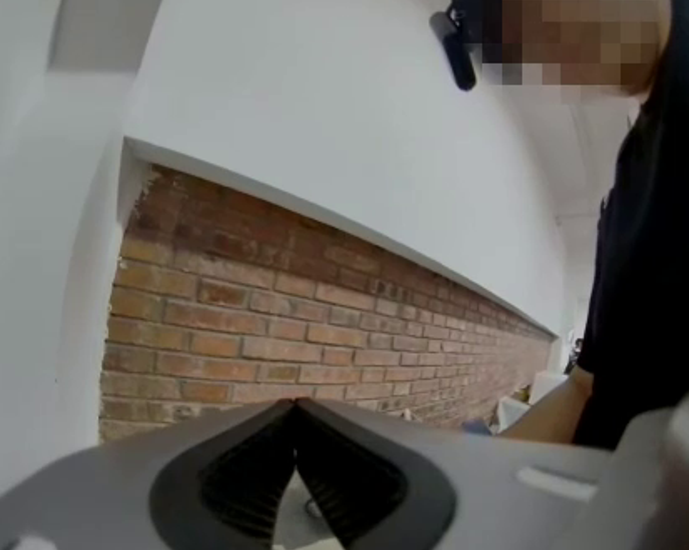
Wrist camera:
How much is the distance from point <477, 174> to point <377, 420> in inches?

46.7

what depth is point <52, 335> at
(Unit: inches)

6.9

How far off is point <327, 345> from whoever took this picture in inches?

27.6

Depth of point <97, 95> from the viewer in inches?

7.7

Camera-to-point <477, 174> range in inches?

40.2

How far off is point <321, 394> from whoever took this picture in inches?

27.2

Which is nearer to the camera, would you say: point <377, 420> or point <119, 127>?

point <377, 420>

How distant is point <327, 345> from point <52, 335> in inches?

24.5

